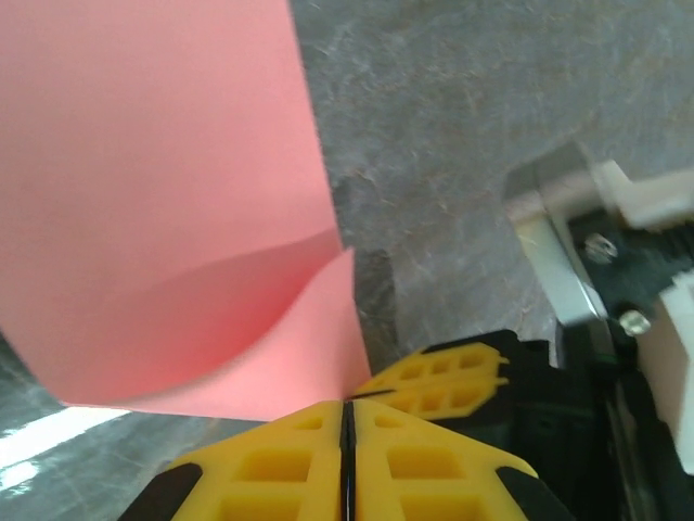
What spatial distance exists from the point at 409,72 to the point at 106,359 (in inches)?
5.54

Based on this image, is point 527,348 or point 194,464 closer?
point 194,464

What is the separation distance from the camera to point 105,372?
0.363ft

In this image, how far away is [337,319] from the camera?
0.527 ft

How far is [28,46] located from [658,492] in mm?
169

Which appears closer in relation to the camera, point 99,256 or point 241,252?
point 99,256

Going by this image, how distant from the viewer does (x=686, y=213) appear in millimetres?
87

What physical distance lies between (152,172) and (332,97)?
64mm

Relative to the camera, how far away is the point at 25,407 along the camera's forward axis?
10.0 centimetres

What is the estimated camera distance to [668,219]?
89 millimetres

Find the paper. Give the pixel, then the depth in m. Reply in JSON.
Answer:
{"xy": [163, 185], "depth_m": 0.112}

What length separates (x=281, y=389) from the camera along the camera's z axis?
0.15 metres

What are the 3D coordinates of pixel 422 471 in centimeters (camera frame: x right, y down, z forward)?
(1.4, 3.6, 7.2)

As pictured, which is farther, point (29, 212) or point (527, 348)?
point (527, 348)

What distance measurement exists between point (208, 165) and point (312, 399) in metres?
0.09

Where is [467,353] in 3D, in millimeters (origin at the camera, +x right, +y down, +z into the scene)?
(47, 34, 159)

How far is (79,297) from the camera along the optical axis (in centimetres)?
10.4

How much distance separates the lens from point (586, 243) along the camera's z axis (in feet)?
0.32
